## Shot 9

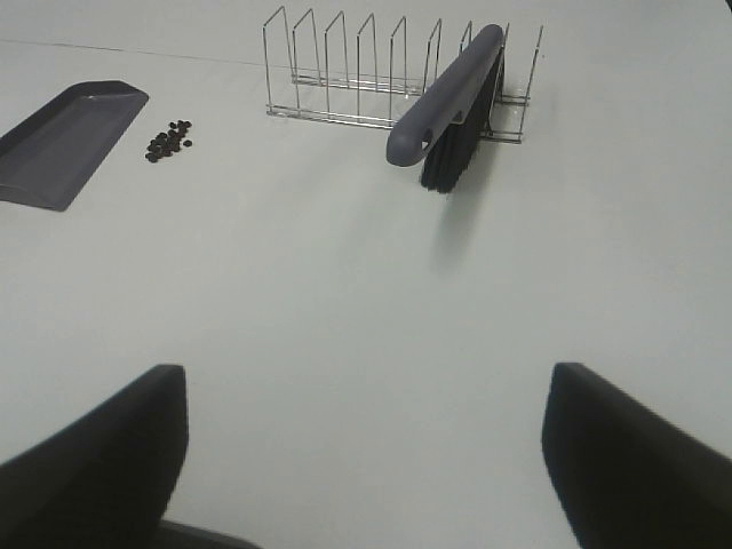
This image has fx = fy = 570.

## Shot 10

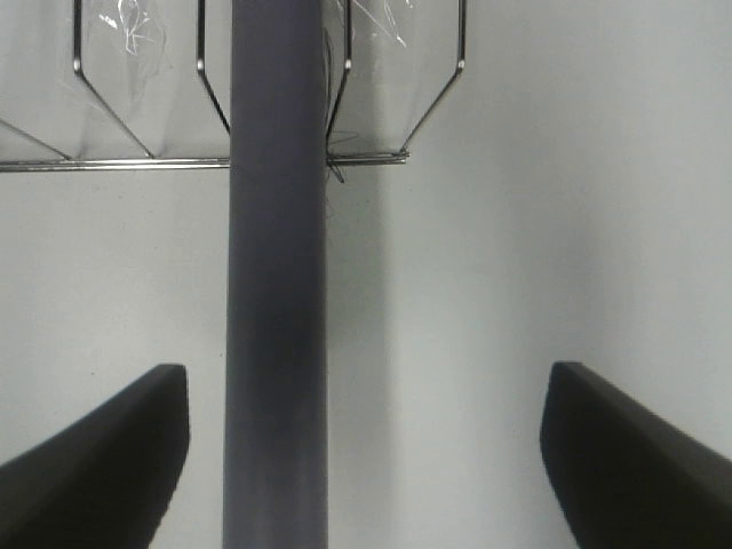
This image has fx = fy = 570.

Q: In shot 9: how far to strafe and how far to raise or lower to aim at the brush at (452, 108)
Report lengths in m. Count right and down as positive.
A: 0.079, -0.016
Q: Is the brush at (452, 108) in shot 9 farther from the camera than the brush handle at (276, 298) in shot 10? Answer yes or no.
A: Yes.
